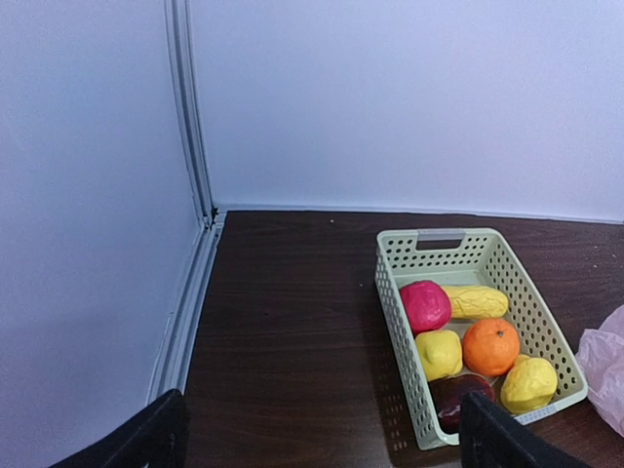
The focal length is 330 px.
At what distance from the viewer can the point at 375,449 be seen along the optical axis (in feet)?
1.010

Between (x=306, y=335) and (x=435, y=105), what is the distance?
1.447ft

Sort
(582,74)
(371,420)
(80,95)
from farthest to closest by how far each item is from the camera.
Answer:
(582,74) → (371,420) → (80,95)

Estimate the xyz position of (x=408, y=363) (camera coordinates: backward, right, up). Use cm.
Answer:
(-34.5, 9.9, -13.5)

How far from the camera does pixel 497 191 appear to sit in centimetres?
64.0

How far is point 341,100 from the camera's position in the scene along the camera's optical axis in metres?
0.520

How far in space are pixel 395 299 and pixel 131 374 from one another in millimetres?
333

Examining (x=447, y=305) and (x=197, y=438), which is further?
(x=447, y=305)

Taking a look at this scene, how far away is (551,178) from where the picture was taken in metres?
0.617

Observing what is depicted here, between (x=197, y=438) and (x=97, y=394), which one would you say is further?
(x=197, y=438)

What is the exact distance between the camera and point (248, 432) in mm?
318

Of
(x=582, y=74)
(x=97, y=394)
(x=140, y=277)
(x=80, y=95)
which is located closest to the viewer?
(x=80, y=95)

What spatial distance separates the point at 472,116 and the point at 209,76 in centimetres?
47.4

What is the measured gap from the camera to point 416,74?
489 millimetres

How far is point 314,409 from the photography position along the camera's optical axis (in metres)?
0.343

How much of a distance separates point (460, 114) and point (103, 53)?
56.0 cm

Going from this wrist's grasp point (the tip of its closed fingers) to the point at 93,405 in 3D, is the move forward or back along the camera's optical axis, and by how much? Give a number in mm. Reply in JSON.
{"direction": "forward", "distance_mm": 143}

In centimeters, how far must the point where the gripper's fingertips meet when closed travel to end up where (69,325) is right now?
25.4

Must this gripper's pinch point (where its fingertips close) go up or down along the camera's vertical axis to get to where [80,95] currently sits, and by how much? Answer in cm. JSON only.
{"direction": "up", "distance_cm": 18.9}

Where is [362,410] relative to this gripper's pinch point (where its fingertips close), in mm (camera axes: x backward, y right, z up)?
(-251, 47, -140)

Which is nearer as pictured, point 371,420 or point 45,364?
point 45,364

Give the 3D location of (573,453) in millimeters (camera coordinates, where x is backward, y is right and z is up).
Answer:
(-276, 328, -272)

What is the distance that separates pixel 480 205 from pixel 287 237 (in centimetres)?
42.6

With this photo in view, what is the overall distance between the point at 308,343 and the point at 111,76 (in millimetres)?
398

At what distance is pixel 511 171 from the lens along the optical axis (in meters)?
0.607

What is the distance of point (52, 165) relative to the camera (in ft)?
0.658

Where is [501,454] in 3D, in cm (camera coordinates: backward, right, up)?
(-6.3, 4.6, -5.4)
